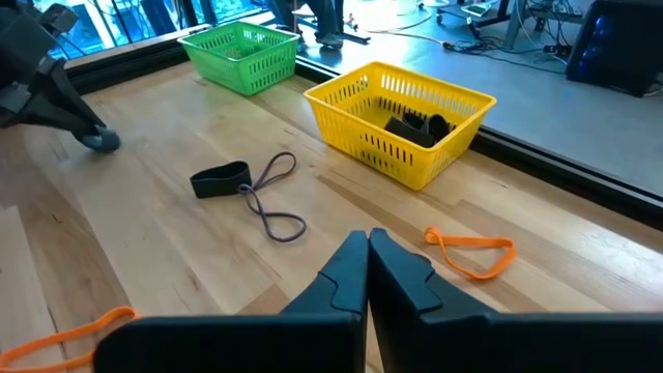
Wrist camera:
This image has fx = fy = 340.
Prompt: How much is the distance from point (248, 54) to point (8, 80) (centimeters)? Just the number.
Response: 32.8

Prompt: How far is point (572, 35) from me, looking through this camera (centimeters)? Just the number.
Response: 261.8

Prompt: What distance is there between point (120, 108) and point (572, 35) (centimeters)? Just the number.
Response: 322.3

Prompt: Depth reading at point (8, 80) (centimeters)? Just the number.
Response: 29.3

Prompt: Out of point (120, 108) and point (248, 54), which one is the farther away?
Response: point (248, 54)

